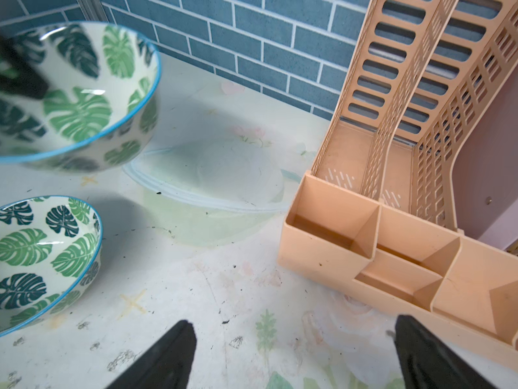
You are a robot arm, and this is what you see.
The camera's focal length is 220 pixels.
fingertips to the leaf bowl at (39, 238) (centimeters) ... 28.5
